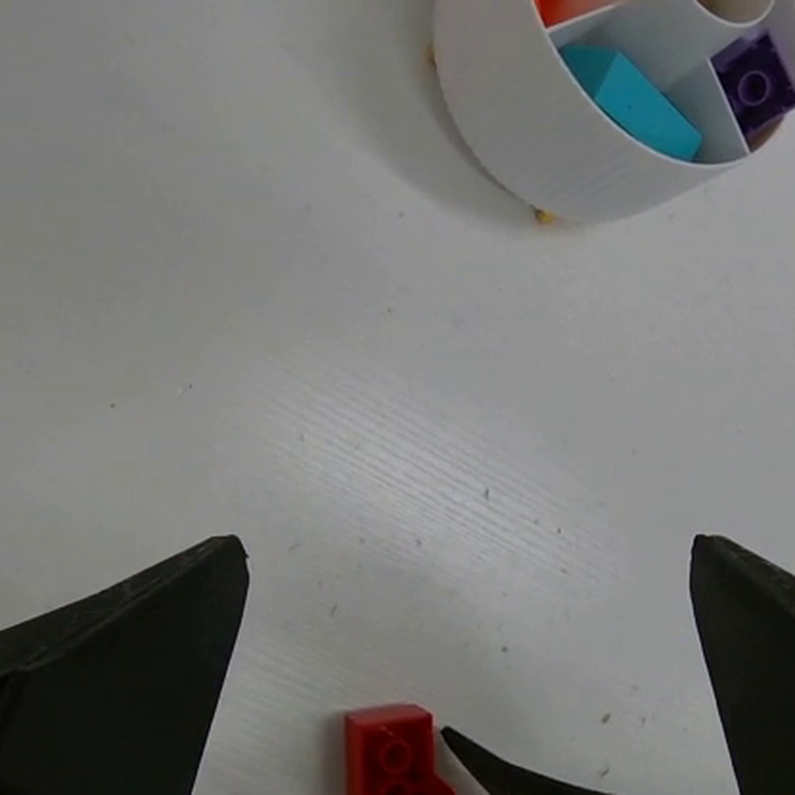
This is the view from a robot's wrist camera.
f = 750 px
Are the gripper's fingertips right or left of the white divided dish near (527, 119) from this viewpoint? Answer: left
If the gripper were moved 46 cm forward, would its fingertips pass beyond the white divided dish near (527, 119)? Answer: yes
